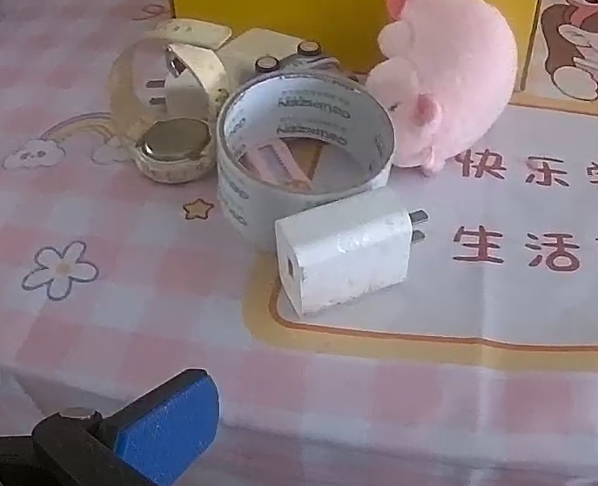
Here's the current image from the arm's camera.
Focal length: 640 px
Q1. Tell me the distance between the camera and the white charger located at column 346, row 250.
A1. approx. 254 mm

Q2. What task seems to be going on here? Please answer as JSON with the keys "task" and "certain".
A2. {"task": "A gripper is near small items on a table, perhaps to pick one up, but it isn't holding anything that can be seen", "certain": false}

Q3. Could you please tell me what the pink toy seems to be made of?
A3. It seems to be made of soft, fuzzy plush fabric.

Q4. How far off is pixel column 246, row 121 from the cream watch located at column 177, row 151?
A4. approx. 50 mm

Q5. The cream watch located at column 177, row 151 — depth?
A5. approx. 341 mm

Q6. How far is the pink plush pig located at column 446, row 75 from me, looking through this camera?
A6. approx. 310 mm

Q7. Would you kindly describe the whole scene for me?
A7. A table is covered with a pink and white checked cloth printed with flowers, stars, clouds and red Chinese characters. On it are a roll of tape, white plug-in chargers, a cream-strapped watch and a pink plush toy, with something yellow behind them. A black gripper part with a blue pad reaches in at the lower left.

